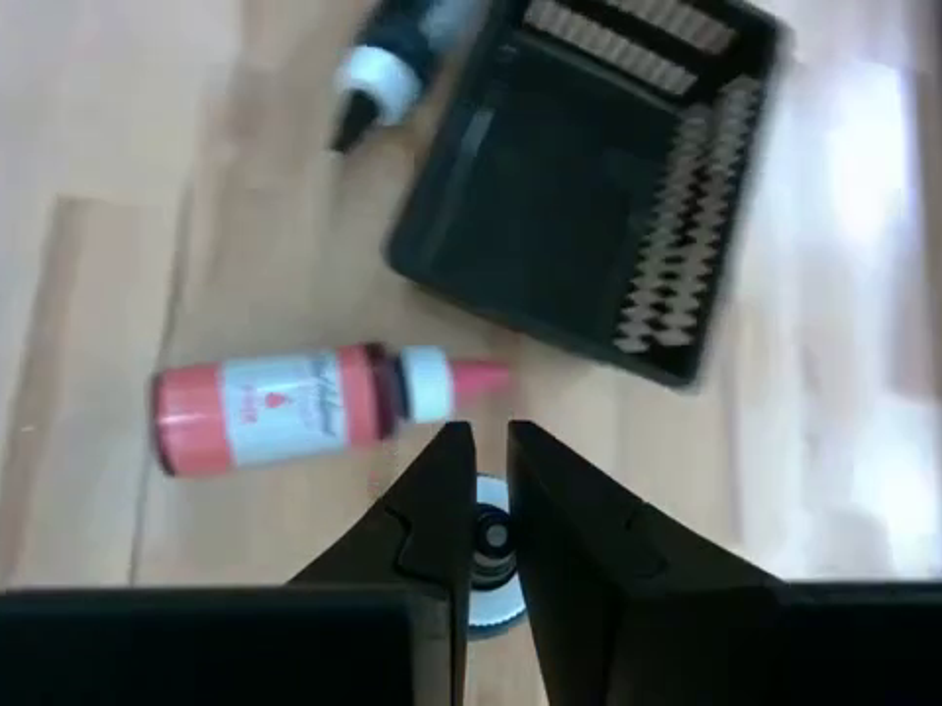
What gripper opening do I need for the small bottle at [260, 410]? Use a full sentence.
The real-world width of the small bottle at [260, 410] is close to 0.033 metres.
The small bottle at [260, 410] — depth? Use a full sentence.
The small bottle at [260, 410] sits 0.201 metres from the camera.
How long do you think the small bottle at [260, 410] is? Use a full sentence.
Based on the photo, the length of the small bottle at [260, 410] is estimated at 0.118 metres.
